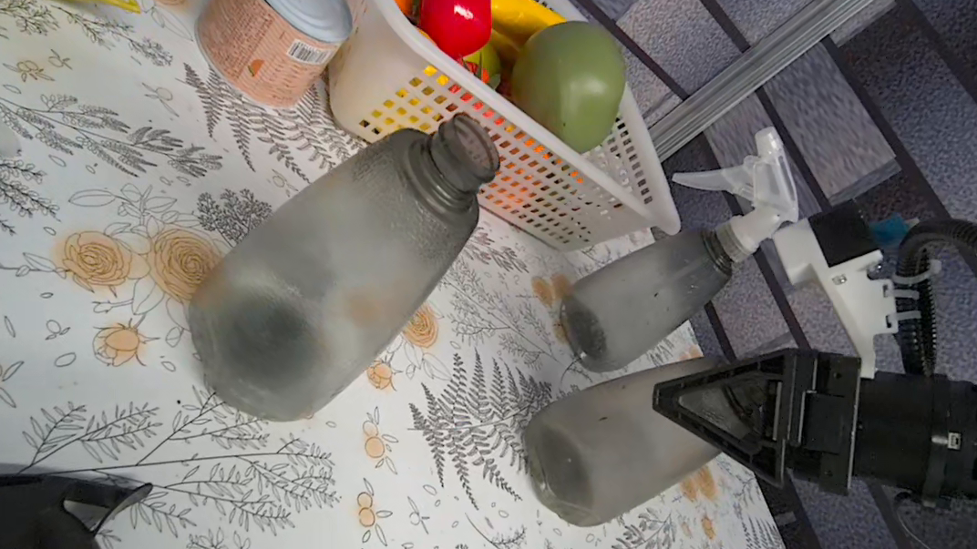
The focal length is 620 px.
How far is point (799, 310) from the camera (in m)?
0.758
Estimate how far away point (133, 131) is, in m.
0.315
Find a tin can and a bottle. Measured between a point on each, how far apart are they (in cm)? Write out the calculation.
Tin can: at (274, 23), depth ≈ 35.2 cm
Bottle: at (329, 278), depth ≈ 23.5 cm
Offset across the image ≈ 15.5 cm
Depth offset = 35.2 − 23.5 = 11.7 cm
Total distance = √(offset across the image² + depth offset²) = √(15.5² + 11.7²) = 19.4 cm
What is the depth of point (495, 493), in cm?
38.3
